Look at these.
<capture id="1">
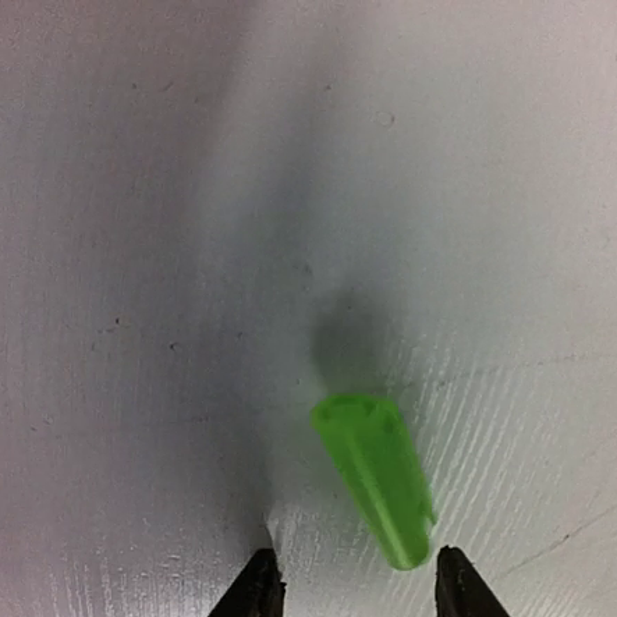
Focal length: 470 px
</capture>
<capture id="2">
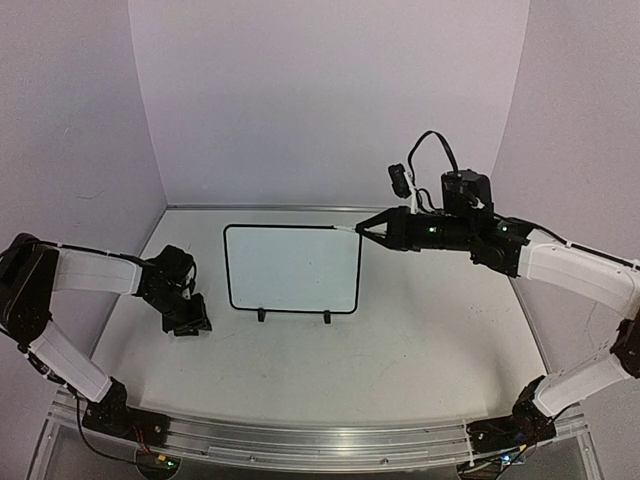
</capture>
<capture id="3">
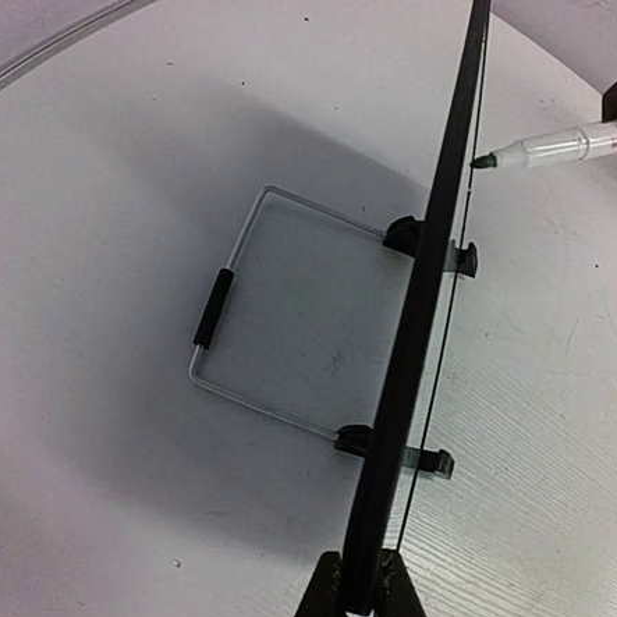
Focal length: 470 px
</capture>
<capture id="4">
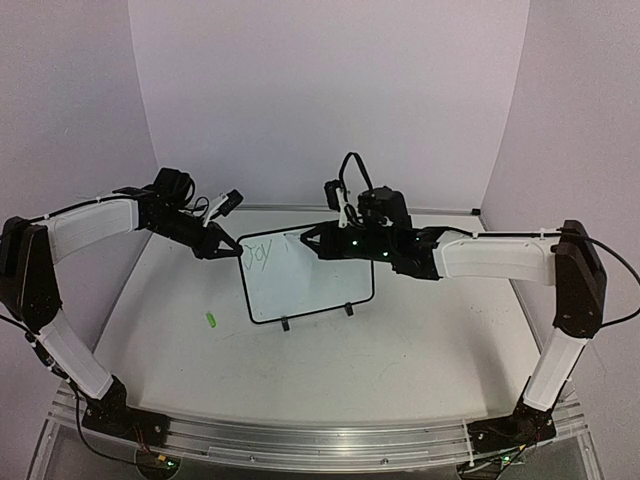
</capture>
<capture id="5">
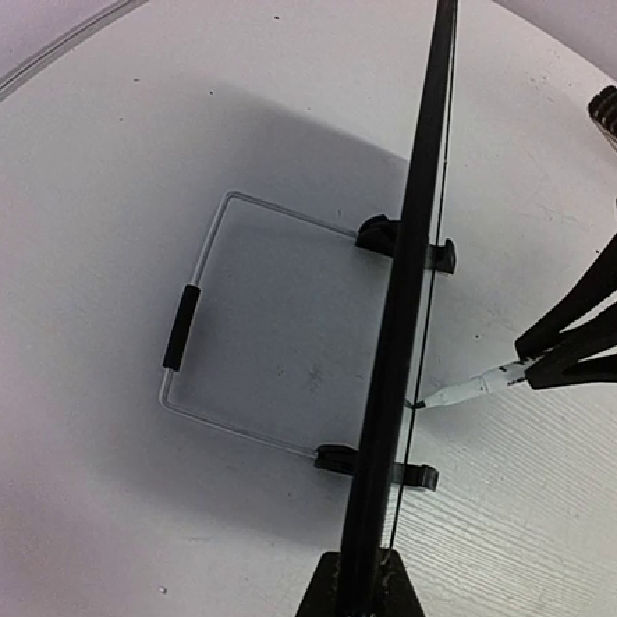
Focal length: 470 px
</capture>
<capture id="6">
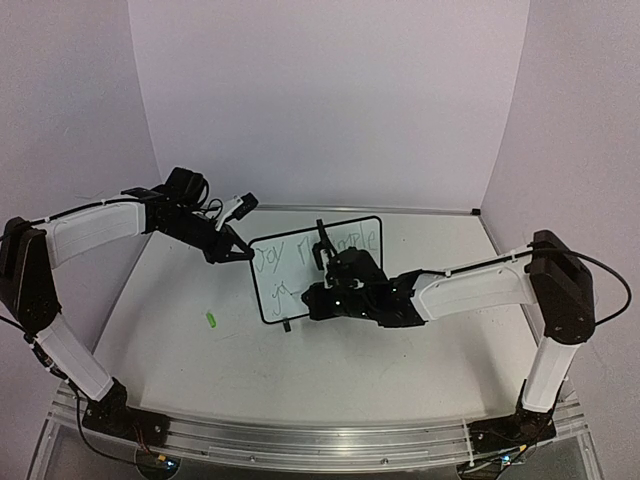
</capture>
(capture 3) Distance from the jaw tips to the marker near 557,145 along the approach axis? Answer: 0.063 m
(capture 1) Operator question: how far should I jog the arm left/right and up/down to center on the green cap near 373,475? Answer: 0.002 m right and 0.024 m up
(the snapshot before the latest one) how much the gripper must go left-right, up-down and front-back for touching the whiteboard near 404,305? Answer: 0.006 m right, 0.056 m up and 0.010 m forward
